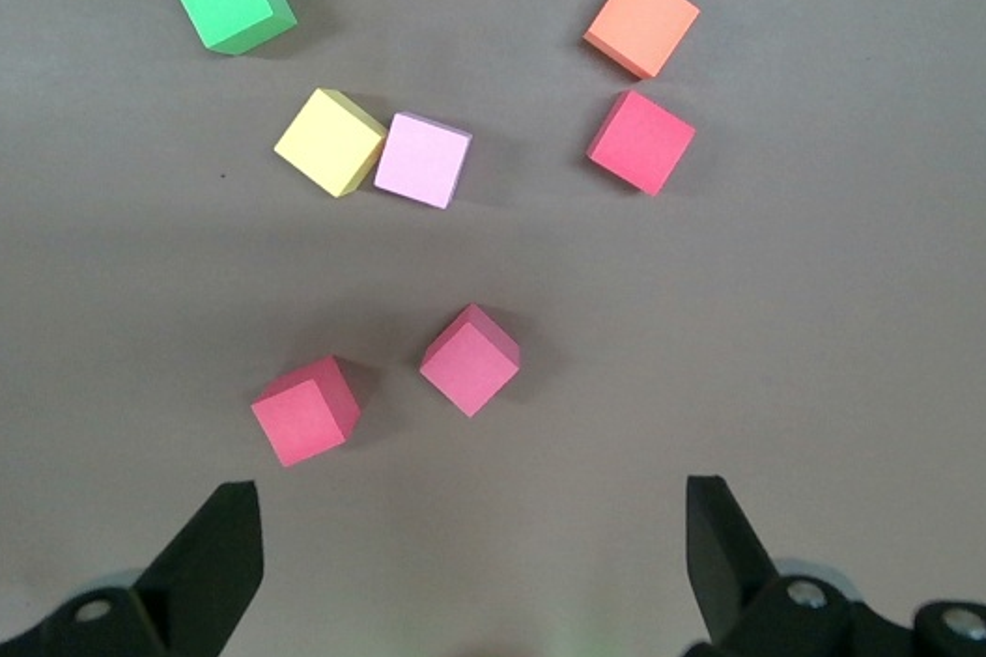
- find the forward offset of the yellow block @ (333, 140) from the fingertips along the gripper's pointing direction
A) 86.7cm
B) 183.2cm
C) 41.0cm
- C)
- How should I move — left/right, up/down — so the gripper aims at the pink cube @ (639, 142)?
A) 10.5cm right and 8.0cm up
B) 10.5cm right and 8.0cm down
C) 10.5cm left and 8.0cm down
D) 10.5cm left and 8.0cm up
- A)
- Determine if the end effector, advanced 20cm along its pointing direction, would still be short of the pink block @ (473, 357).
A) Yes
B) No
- A)
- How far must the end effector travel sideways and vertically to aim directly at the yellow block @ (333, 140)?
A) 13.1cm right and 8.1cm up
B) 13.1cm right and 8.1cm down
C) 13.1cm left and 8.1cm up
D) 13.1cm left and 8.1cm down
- C)
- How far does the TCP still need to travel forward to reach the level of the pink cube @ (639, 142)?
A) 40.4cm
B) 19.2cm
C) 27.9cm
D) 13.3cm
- A)
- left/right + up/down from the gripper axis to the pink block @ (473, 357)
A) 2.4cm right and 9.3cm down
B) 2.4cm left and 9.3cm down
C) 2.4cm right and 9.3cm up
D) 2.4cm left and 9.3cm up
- B)
